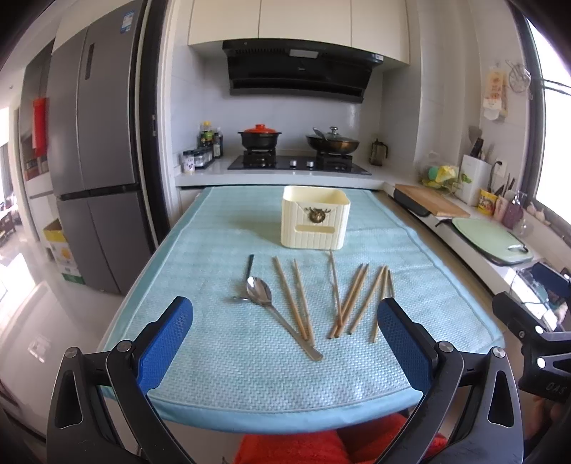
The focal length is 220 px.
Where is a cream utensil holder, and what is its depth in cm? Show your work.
Pixel: (314, 213)
Opposite edges: (281, 216), (347, 219)
Apparent span = √((347 - 281)² + (219 - 216)²) = 66 px
True span ≈ 15.7 cm
Distance from the camera = focal length · true span / apparent span = 220 · 15.7 / 66 = 52.3 cm
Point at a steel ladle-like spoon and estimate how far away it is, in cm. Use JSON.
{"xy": [258, 290], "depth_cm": 39.3}
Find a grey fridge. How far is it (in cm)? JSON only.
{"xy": [111, 247], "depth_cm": 104.0}
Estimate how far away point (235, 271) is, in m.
0.47
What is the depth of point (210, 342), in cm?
30.4
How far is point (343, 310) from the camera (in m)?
0.37
